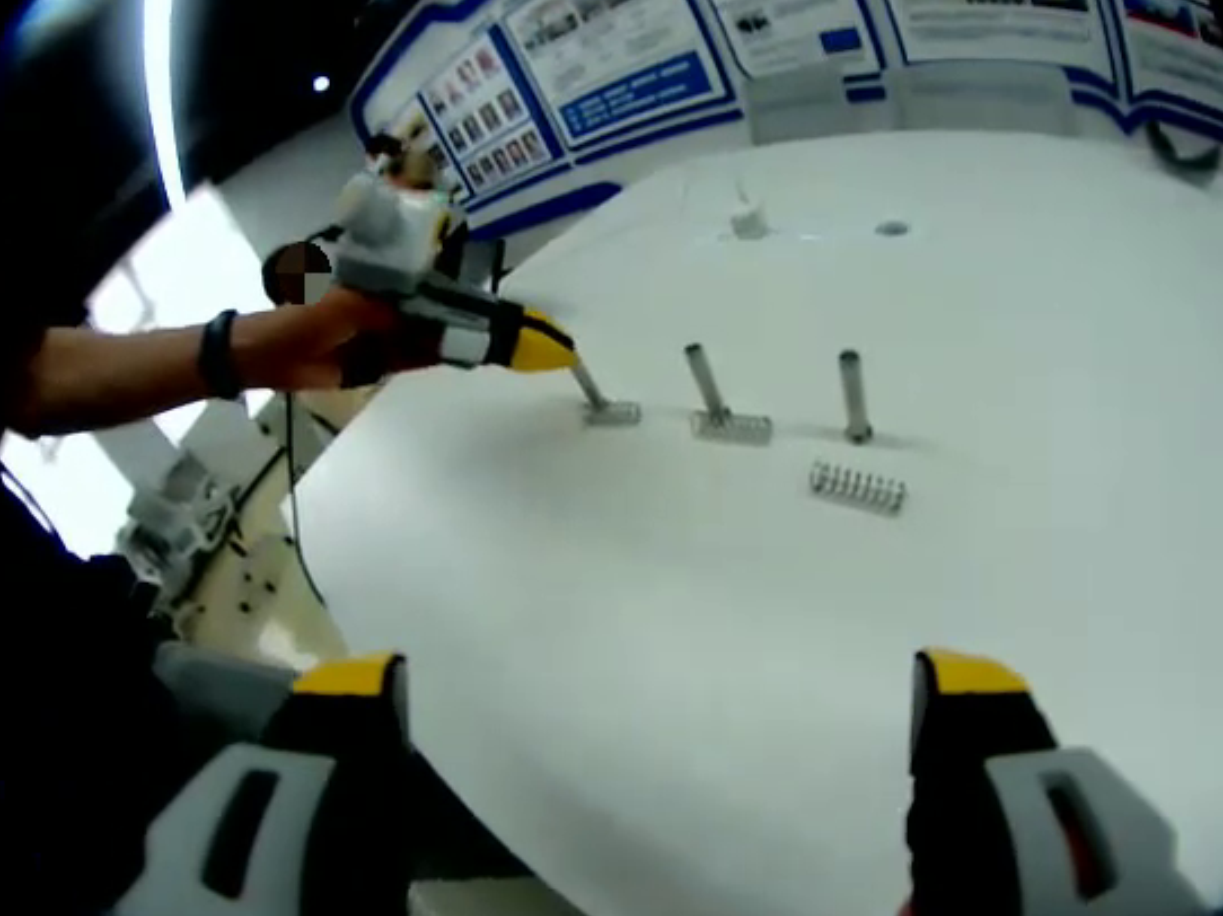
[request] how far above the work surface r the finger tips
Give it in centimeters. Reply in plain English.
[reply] The drop is 8.0 cm.
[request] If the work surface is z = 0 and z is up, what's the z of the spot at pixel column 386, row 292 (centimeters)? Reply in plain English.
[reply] It's 17.1 cm up.
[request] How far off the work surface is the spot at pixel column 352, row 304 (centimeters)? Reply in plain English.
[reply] It's 17.9 cm up.
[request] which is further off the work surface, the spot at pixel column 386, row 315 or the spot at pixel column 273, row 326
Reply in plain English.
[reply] It's the spot at pixel column 273, row 326.
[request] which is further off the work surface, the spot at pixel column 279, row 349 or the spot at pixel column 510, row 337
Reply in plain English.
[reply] It's the spot at pixel column 279, row 349.
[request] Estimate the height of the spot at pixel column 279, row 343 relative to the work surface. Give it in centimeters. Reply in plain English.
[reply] Its height is 19.2 cm.
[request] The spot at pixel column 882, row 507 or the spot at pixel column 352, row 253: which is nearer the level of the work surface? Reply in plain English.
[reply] It's the spot at pixel column 882, row 507.
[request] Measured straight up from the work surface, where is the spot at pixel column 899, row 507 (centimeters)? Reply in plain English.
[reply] Its height is 0.0 cm.
